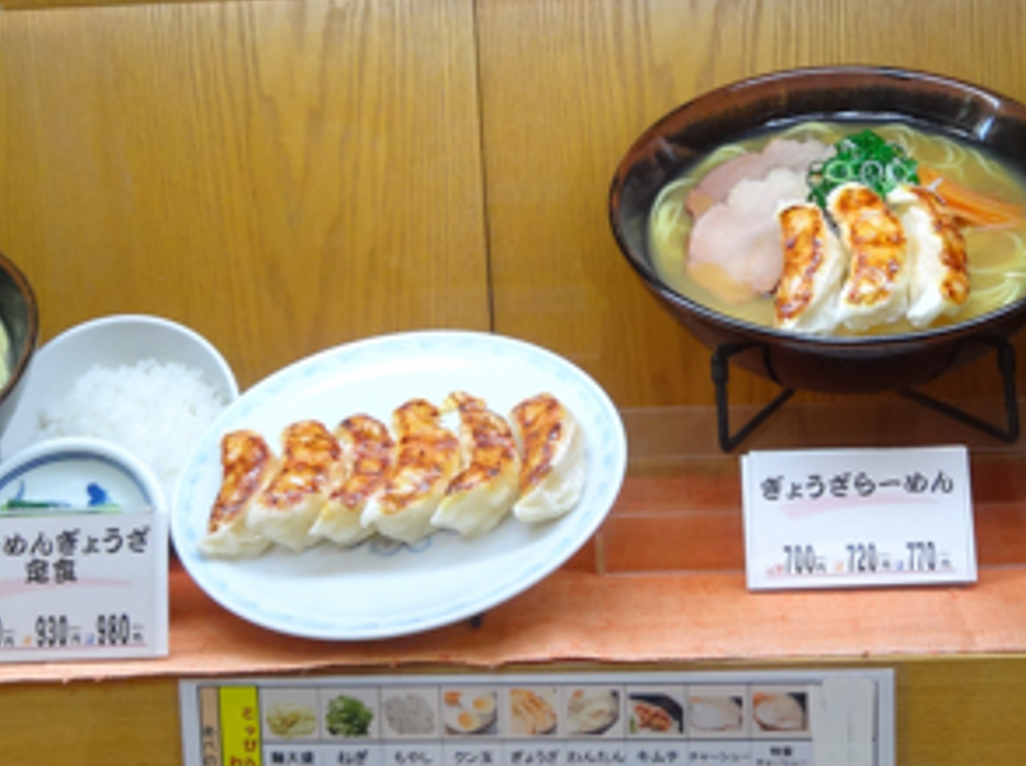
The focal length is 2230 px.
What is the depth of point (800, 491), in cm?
87.7
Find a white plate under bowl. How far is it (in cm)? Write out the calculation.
Position in the image: (432, 564)
Opposite edges: (190, 571), (614, 410)
Apparent size = √((614 − 190)² + (571 − 410)²) = 454 px
Actual size ≈ 17.5 cm
Distance = focal length × actual size / apparent size = 2230 × 17.5 / 454 = 86.0 cm
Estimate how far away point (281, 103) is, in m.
1.025
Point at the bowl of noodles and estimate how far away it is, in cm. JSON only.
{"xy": [852, 222], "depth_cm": 89.2}
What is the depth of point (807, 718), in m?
0.825
